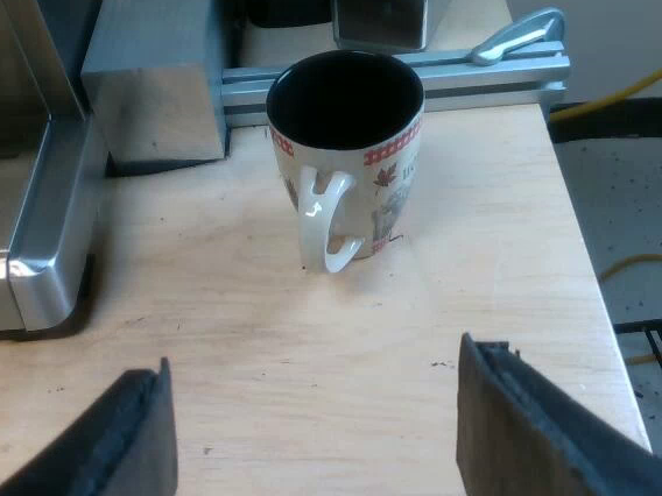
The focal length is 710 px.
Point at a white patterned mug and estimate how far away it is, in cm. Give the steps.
Position in the image: (344, 108)
Edges: (334, 52), (376, 251)
Size in the image = sqrt((376 - 334)^2 + (251 - 52)^2) = 203 px
Physical size ≈ 11.7 cm
Distance = focal length * physical size / size in the image = 710 * 11.7 / 203 = 40.9 cm
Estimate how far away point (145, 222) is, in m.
0.474
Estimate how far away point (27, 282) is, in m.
0.379
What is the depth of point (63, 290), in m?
0.397
